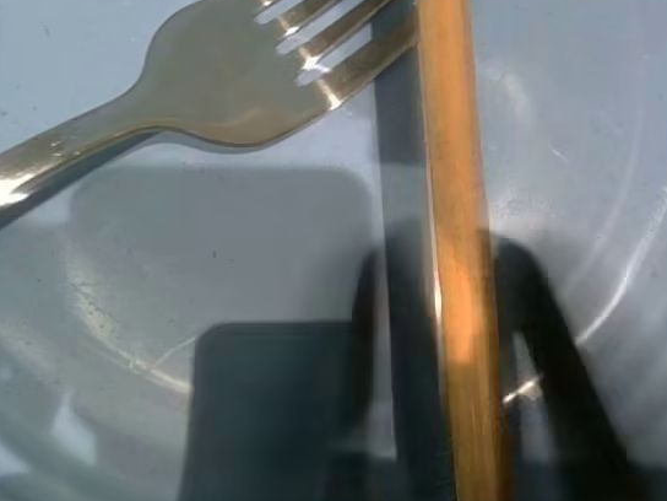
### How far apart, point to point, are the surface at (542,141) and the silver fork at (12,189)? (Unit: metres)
0.086 metres

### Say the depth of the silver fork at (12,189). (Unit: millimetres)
130 millimetres

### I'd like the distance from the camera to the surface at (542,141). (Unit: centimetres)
13.3 centimetres

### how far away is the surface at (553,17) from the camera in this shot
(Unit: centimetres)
13.6 centimetres

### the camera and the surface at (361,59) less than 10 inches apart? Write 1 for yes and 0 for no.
1

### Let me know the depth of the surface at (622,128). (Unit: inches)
5.2 inches

